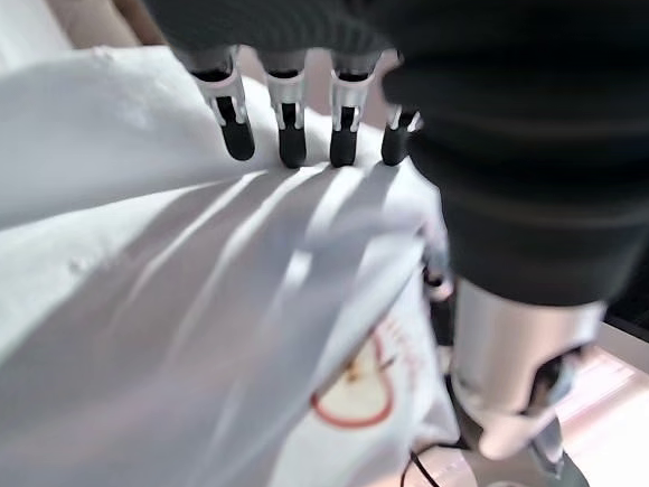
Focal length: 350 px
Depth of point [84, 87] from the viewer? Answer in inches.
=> 7.2 inches
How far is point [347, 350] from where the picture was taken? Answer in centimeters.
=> 13.8 centimeters
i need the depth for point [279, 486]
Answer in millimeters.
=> 127 millimeters
